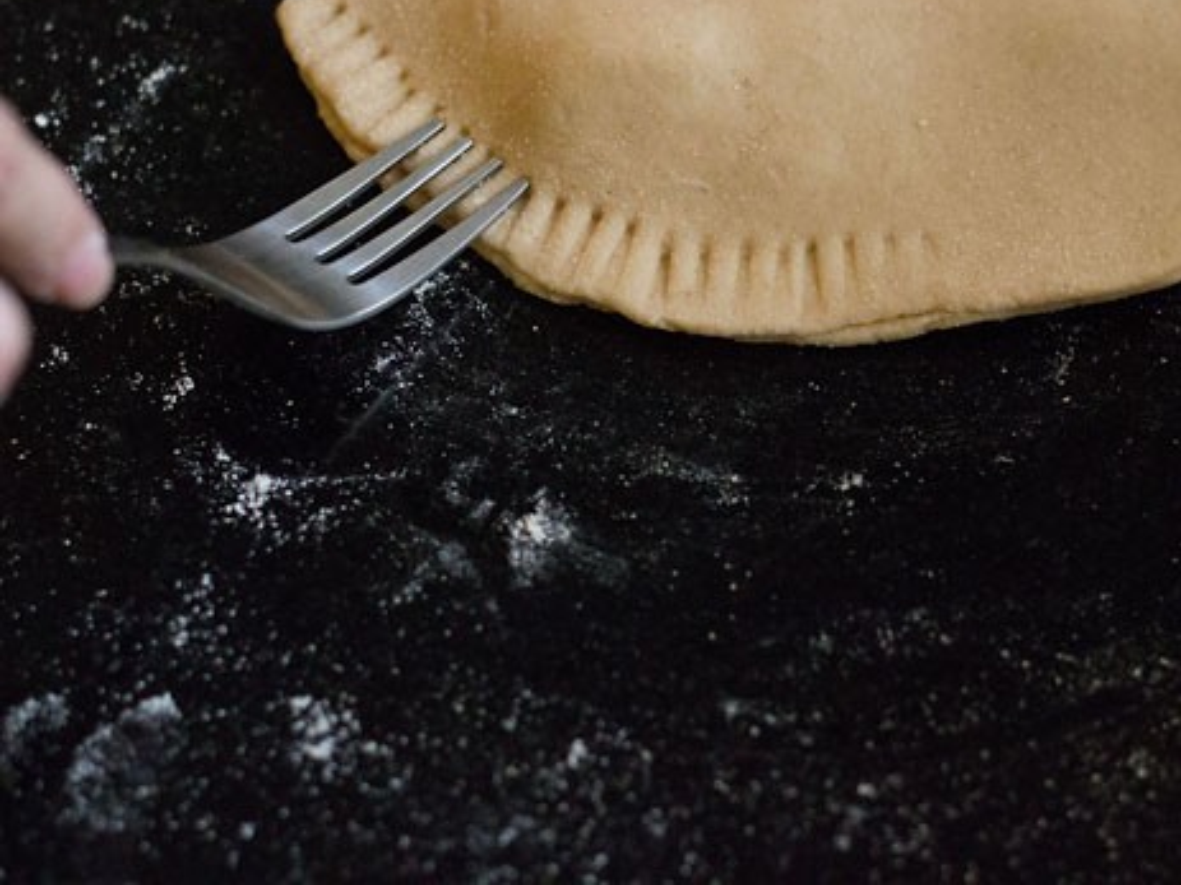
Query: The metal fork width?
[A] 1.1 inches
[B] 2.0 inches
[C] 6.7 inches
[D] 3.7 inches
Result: [A] 1.1 inches
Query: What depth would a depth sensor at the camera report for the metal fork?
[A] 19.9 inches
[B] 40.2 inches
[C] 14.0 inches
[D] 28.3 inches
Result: [A] 19.9 inches
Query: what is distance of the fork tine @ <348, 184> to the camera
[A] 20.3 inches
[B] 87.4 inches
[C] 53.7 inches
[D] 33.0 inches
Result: [A] 20.3 inches
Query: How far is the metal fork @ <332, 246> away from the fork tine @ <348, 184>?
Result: 0.6 inches
